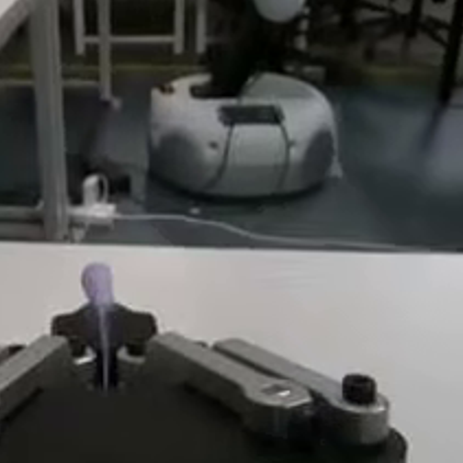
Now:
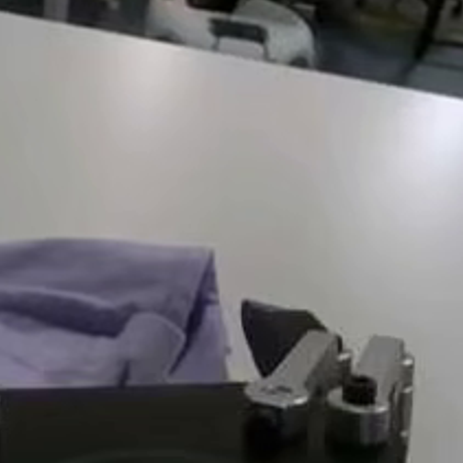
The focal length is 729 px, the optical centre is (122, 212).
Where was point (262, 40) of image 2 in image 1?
[278, 121]
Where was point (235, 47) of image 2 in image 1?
[250, 134]
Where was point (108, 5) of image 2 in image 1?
[110, 105]
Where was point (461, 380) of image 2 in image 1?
out of view
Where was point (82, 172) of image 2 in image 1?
out of view
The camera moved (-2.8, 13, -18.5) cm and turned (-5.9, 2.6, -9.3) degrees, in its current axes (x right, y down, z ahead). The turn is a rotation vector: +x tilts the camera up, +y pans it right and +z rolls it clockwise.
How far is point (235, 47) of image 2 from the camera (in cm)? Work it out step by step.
Same point in image 1: (250, 134)
Lens distortion: small
Without the rotation = (250, 134) rotated by (5.9, -2.6, 9.3) degrees = (235, 78)
Disparity in y = 78 - 47 = 31 px
Pixels from centre = 78 - 212 = -134 px
Depth = (focal length * move down - pixels from centre * move ahead) / disparity = (729 * 13 - (-134) * (-18.5)) / 31 = (9477 - 2479) / 31 = 6998 / 31 = 225.7 cm
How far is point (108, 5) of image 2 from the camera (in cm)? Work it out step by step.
Same point in image 1: (110, 105)
Lens distortion: small
Without the rotation = (110, 105) rotated by (5.9, -2.6, 9.3) degrees = (100, 24)
Disparity in y = 24 - 5 = 19 px
Pixels from centre = 24 - 212 = -188 px
Depth = (focal length * move down - pixels from centre * move ahead) / disparity = (729 * 13 - (-188) * (-18.5)) / 19 = (9477 - 3478) / 19 = 5999 / 19 = 315.7 cm
